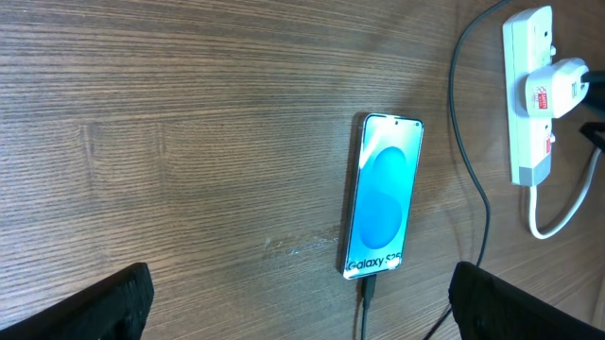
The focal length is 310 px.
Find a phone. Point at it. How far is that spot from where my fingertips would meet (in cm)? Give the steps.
Where the fingertips would meet: pixel (300, 279), depth ≈ 9.5 cm
Phone: pixel (388, 155), depth ≈ 26.4 cm
Forward = object depth - fingertip depth = 26.4 - 9.5 = 16.9 cm
Right of the fingertips ≈ 7.4 cm
Down from the fingertips ≈ -4.7 cm
Total distance = √(forward² + right² + down²) = √(16.9² + 7.4² + (-4.7)²) = 19.0 cm
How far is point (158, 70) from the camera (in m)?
0.174
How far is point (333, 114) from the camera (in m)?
0.238
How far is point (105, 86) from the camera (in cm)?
16.3
